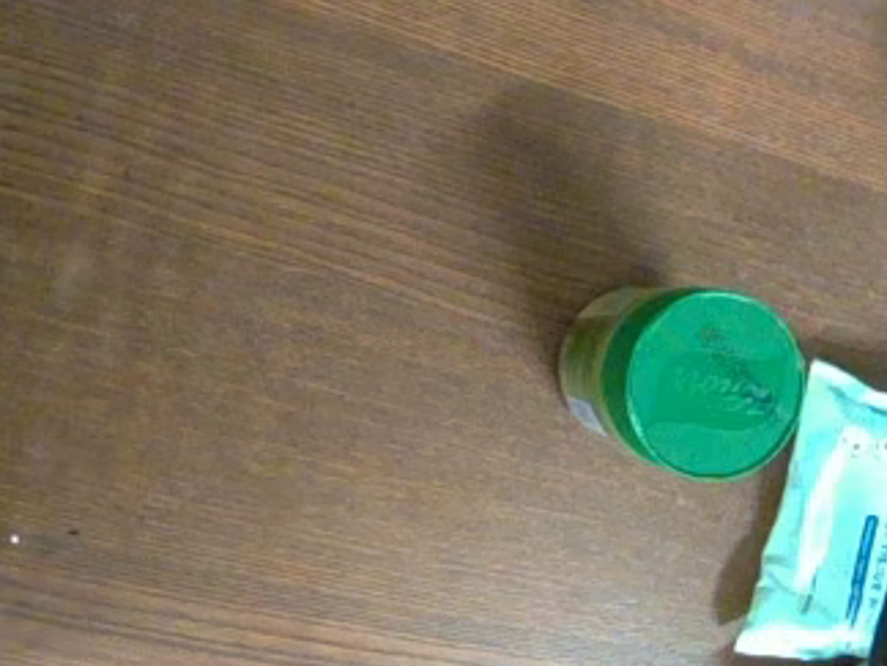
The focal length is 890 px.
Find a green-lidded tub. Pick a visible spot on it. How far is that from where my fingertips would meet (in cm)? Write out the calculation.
Where the fingertips would meet: pixel (431, 634), depth ≈ 9.5 cm
Green-lidded tub: pixel (677, 357), depth ≈ 29.9 cm
Ahead = object depth - fingertip depth = 29.9 - 9.5 = 20.4 cm
Right of the fingertips ≈ 8.0 cm
Down from the fingertips ≈ -2.1 cm
Straight-line distance = sqrt(ahead^2 + right^2 + down^2) = sqrt(20.4^2 + 8.0^2 + (-2.1)^2) = 22.0 cm
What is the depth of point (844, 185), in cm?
40.1
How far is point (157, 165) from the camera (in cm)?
35.6
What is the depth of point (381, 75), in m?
0.369
